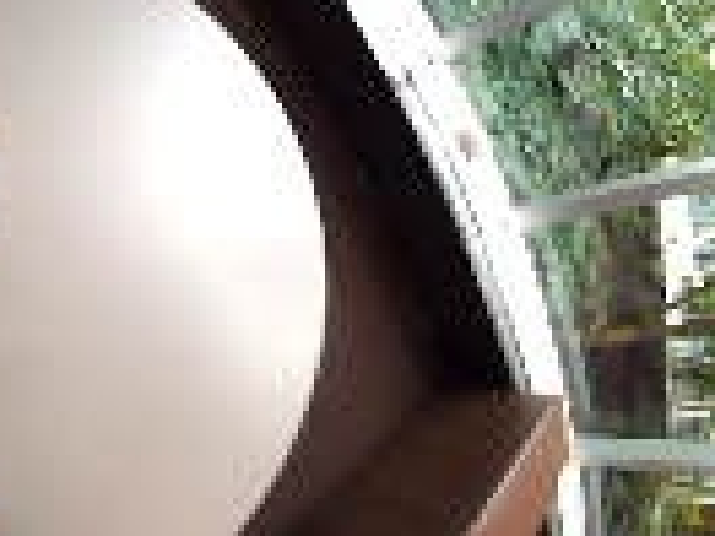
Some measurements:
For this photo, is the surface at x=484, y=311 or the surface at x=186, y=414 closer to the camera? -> When the surface at x=484, y=311 and the surface at x=186, y=414 are compared by distance to the camera, the closer is the surface at x=186, y=414.
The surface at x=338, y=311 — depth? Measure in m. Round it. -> The z-distance from the camera to the surface at x=338, y=311 is 1.3 meters.
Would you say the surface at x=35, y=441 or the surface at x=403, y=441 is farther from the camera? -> Between the surface at x=403, y=441 and the surface at x=35, y=441, the one that lies farther from the camera is the surface at x=403, y=441.
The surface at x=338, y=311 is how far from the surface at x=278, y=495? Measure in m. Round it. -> The Euclidean distance from the surface at x=278, y=495 to the surface at x=338, y=311 measures 0.6 meters.
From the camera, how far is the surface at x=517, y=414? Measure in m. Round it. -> Seen from the camera, the surface at x=517, y=414 lies at a depth of 1.2 meters.
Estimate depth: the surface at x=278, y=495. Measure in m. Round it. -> Measured from the camera, the surface at x=278, y=495 is 1.0 meters away.
